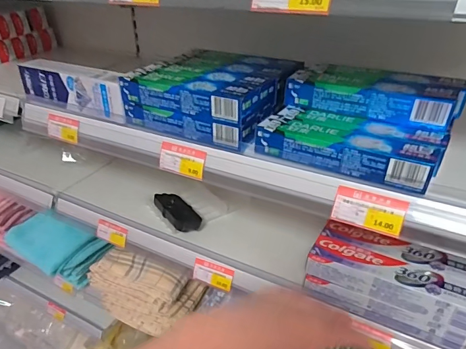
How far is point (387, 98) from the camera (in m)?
0.435
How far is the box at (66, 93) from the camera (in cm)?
58.4
